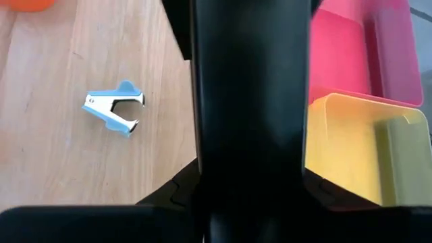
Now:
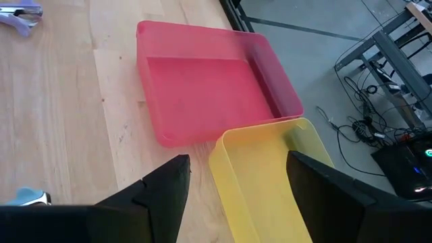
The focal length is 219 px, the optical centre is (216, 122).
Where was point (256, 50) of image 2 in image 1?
[383, 13]
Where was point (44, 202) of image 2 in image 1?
[140, 100]
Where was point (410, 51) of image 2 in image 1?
out of view
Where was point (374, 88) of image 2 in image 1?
out of view
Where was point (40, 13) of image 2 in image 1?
out of view
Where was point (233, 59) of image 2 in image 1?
[349, 19]
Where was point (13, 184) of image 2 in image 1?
[115, 77]
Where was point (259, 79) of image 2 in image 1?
[370, 50]
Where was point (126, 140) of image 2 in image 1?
hidden
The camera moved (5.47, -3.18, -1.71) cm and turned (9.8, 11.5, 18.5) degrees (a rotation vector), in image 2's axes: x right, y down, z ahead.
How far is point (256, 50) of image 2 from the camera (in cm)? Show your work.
Match in image 1: (383, 13)
Lens distortion: small
With the camera's turn undone = (383, 13) rotated by (-9.8, -11.5, -18.5) degrees = (285, 32)
Parallax in x = 285 − 256 = 29 px
Pixels from centre = 285 − 216 = 69 px
Depth = (focal length × move right − pixels from centre × move ahead) ÷ parallax = (219 × 5.47 − 69 × (-1.71)) ÷ 29 = (1197.93 − (-117.99)) ÷ 29 = 1315.92 ÷ 29 = 45.4 cm
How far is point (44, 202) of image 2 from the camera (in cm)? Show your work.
Match in image 1: (140, 100)
Lens distortion: small
With the camera's turn undone = (140, 100) rotated by (-9.8, -11.5, -18.5) degrees = (89, 172)
Parallax in x = 89 − 44 = 45 px
Pixels from centre = 89 − 216 = -127 px
Depth = (focal length × move right − pixels from centre × move ahead) ÷ parallax = (219 × 5.47 − (-127) × (-1.71)) ÷ 45 = (1197.93 − 217.17) ÷ 45 = 980.76 ÷ 45 = 21.8 cm
